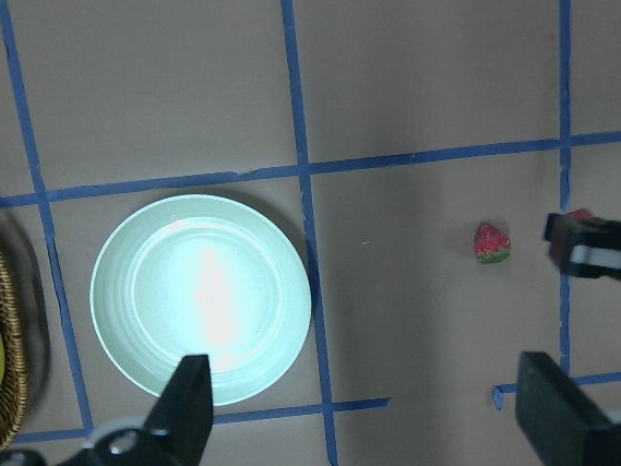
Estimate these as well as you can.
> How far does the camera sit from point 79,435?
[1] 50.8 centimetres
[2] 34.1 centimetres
1
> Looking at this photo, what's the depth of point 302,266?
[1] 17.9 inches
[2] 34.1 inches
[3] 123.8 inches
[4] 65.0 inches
1
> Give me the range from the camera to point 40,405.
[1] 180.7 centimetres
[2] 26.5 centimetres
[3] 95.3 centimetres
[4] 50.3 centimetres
4
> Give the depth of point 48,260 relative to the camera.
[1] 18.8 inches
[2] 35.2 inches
1
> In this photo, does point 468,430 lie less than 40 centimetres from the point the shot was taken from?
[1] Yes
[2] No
2
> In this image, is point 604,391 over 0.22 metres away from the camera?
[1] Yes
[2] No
1
